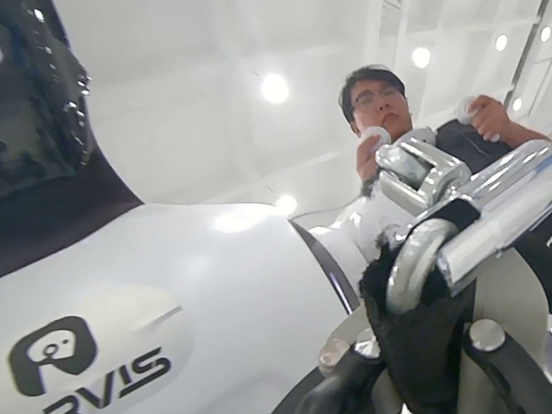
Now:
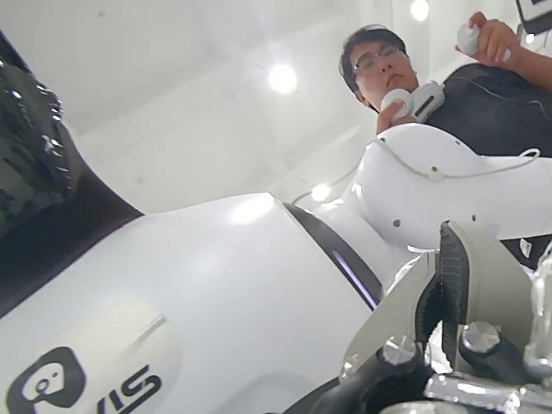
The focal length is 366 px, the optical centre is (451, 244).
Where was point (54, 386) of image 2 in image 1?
[64, 352]
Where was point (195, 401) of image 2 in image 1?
[198, 387]
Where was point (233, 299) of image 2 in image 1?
[242, 299]
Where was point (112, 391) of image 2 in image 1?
[122, 366]
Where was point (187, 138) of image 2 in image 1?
[161, 124]
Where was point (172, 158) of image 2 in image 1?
[139, 141]
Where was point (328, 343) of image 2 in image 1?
[318, 354]
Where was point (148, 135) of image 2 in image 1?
[120, 113]
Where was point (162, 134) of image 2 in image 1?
[135, 115]
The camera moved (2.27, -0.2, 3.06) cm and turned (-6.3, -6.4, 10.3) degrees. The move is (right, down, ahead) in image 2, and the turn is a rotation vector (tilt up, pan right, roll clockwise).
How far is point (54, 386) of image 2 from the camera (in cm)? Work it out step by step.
Match in image 1: (64, 352)
Lens distortion: too large to triangulate
Estimated depth ≈ 13.5 cm
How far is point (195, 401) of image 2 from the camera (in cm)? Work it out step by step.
Match in image 1: (198, 387)
Lens distortion: too large to triangulate
Estimated depth ≈ 14.5 cm
